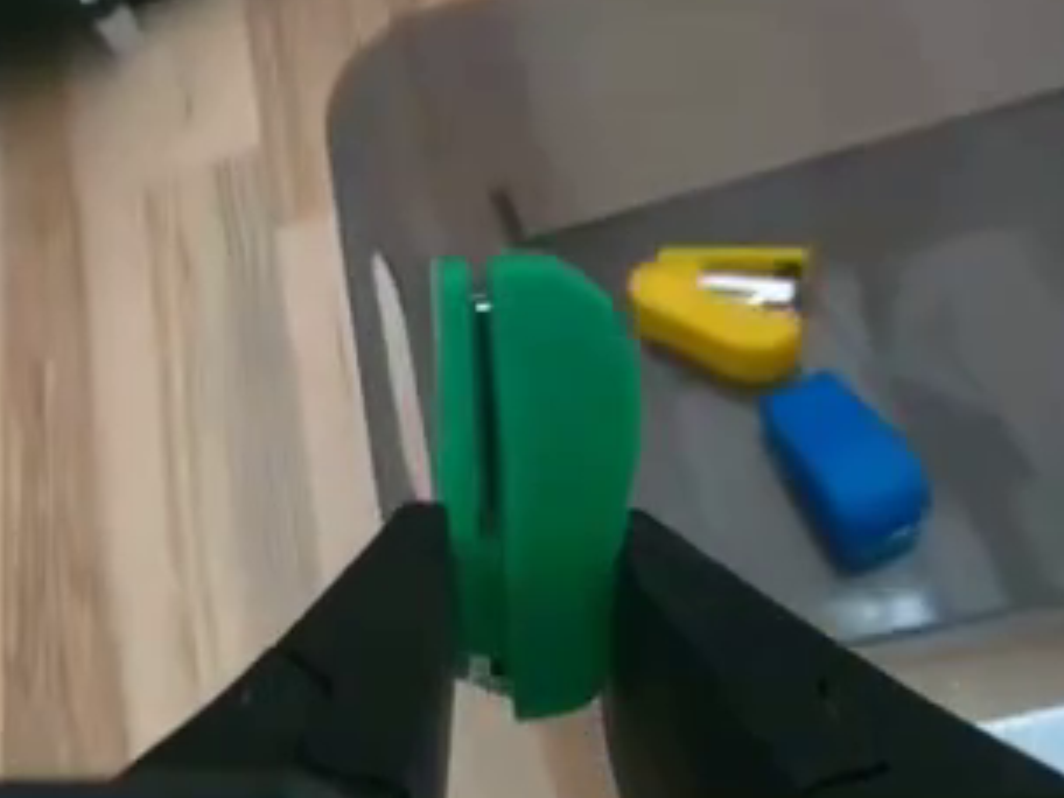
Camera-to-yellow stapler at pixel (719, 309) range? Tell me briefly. Around 25.0 cm.
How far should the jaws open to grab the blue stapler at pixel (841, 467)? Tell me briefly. Close to 2.6 cm.
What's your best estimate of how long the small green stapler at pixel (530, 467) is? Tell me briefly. About 3.8 cm.
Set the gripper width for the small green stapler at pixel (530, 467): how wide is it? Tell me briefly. Around 1.6 cm, I'd say.
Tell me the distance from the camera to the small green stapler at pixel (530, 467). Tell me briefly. I'd estimate 9.1 cm.
